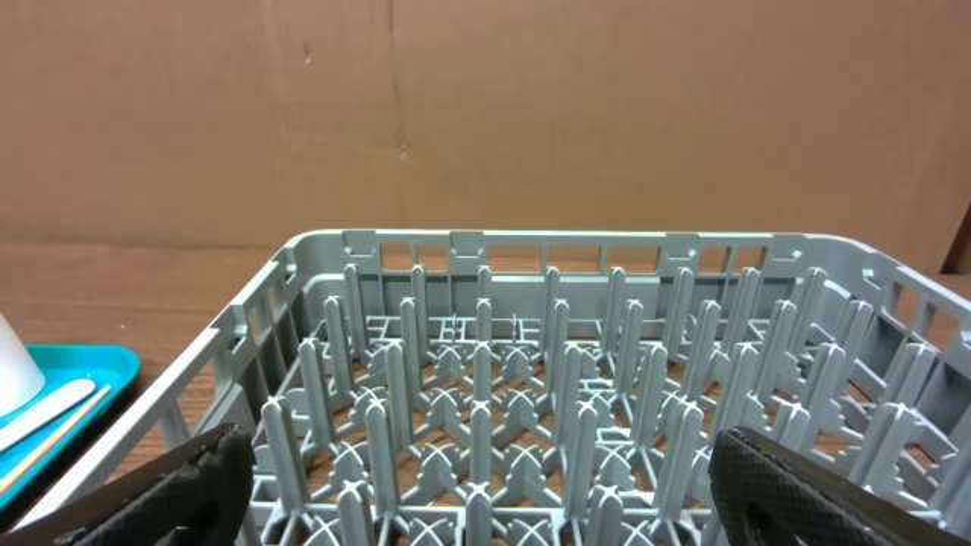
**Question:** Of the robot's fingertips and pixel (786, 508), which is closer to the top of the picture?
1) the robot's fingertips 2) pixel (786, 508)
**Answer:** 1)

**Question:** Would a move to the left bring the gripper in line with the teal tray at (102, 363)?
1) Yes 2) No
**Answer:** 1)

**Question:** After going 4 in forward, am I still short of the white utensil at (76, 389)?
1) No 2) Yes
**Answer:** 2)

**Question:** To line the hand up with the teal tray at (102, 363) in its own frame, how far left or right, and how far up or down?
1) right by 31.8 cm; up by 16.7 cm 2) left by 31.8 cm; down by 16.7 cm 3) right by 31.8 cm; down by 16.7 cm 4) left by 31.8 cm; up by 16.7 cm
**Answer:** 2)

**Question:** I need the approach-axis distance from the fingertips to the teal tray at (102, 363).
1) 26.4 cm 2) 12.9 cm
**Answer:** 1)

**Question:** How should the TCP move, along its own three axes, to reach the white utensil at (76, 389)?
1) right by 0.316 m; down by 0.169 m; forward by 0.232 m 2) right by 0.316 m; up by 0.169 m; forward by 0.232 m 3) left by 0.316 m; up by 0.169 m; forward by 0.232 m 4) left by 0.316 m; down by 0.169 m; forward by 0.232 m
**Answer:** 4)

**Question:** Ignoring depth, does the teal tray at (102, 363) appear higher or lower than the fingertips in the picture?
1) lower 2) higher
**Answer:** 2)

